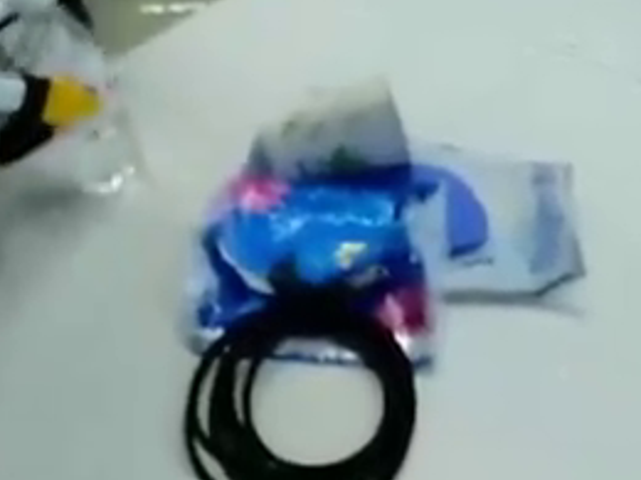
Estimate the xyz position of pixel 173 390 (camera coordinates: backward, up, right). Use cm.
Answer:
(-24.4, -7.4, -7.2)

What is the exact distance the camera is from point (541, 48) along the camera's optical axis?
464mm

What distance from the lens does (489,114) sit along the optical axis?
383 millimetres

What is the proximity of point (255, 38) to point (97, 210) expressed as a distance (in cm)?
30.7

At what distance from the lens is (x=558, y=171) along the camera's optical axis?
0.29m

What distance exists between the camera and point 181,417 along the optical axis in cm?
23.1

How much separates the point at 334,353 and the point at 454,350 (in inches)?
2.29

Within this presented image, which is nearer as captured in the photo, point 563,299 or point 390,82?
point 563,299

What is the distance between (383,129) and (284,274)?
0.316 feet

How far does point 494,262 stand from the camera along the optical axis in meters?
0.27

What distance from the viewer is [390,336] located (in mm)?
235

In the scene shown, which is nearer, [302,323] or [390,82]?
[302,323]

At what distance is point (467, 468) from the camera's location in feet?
0.65

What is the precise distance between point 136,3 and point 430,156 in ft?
12.50

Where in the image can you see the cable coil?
[297,424]

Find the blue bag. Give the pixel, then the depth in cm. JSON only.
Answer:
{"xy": [321, 244], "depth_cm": 27.8}

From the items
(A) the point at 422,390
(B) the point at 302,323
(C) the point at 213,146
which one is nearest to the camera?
(A) the point at 422,390

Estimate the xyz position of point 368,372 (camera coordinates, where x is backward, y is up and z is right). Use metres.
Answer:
(-0.237, -0.061, 0.023)

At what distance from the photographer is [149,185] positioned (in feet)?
1.24

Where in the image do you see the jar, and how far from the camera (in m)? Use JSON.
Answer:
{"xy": [87, 144], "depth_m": 0.355}
